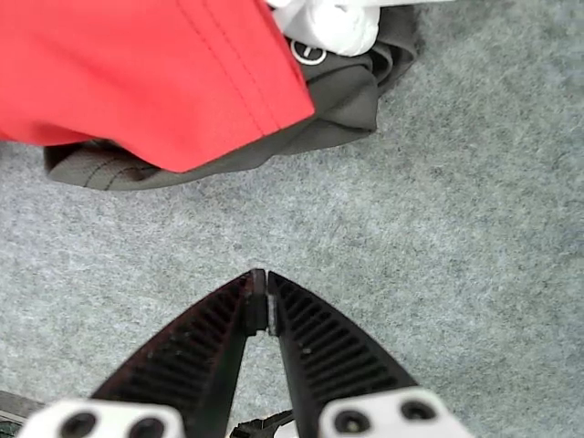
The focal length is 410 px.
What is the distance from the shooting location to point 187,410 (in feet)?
0.26

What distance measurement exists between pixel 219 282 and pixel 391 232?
95mm

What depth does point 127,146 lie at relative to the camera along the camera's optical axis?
0.441 ft

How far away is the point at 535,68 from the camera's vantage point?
0.591 feet

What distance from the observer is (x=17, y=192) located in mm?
207

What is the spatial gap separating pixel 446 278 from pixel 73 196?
198 mm

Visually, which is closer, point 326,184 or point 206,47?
point 206,47

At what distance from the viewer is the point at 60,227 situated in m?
0.21

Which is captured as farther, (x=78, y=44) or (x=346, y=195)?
(x=346, y=195)

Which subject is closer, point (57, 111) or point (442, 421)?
point (442, 421)

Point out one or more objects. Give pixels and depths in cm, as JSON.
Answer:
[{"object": "black shirt", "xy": [336, 117], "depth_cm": 15.2}, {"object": "stitched hem", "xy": [235, 77], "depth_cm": 11.7}, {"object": "crumpled white shirt", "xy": [328, 22], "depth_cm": 12.7}]

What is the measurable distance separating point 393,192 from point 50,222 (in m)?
0.17

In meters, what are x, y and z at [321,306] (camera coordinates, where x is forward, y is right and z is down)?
(0.113, 0.011, 0.025)

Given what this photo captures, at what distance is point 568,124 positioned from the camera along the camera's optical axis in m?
0.19

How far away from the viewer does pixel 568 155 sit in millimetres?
196

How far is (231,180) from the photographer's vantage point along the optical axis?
0.20 metres

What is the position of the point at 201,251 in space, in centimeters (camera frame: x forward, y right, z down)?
(21.8, -4.1, 1.9)

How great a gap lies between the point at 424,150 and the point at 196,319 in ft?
0.45
